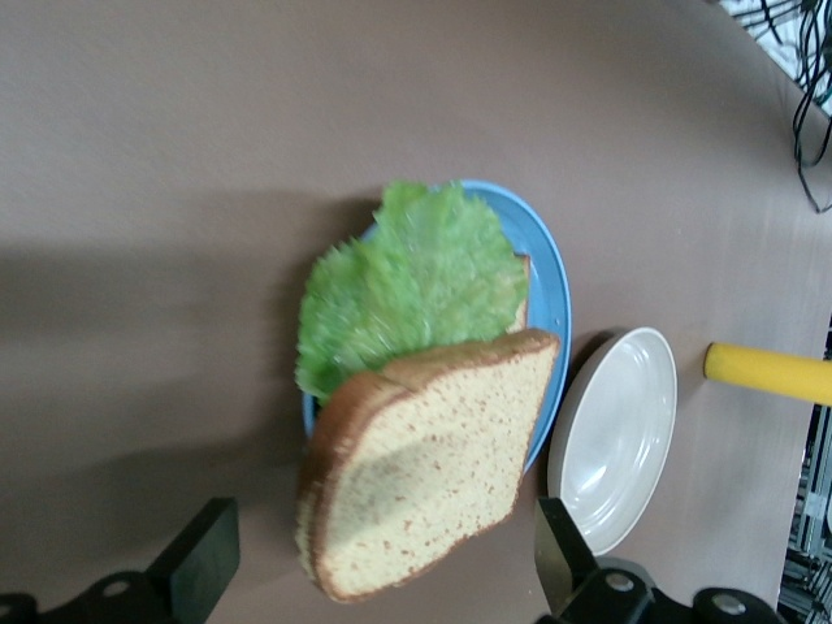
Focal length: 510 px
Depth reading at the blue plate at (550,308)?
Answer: 34.1 cm
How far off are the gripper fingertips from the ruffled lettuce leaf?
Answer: 10.0 cm
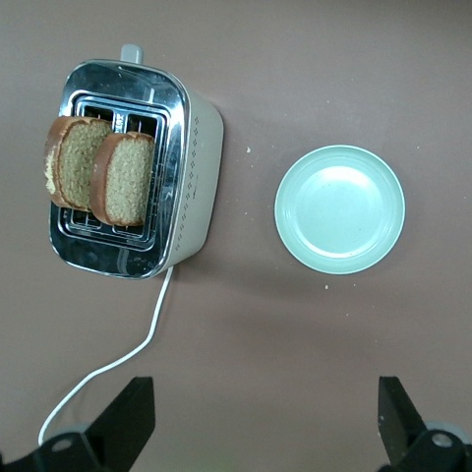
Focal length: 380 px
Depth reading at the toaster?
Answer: 42.4 cm
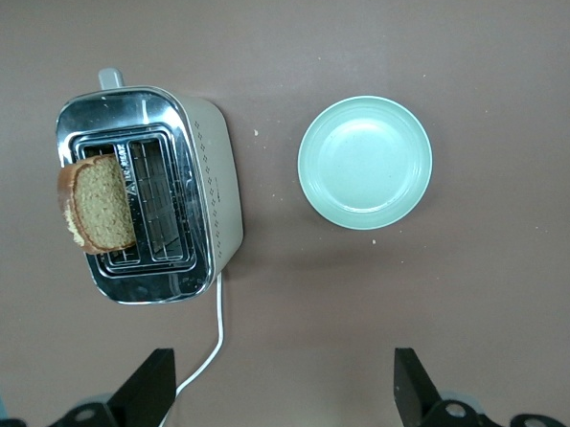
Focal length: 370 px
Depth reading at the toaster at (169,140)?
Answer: 39.9 cm
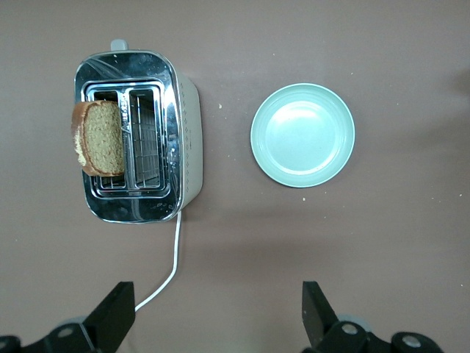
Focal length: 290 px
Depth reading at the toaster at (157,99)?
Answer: 39.5 cm
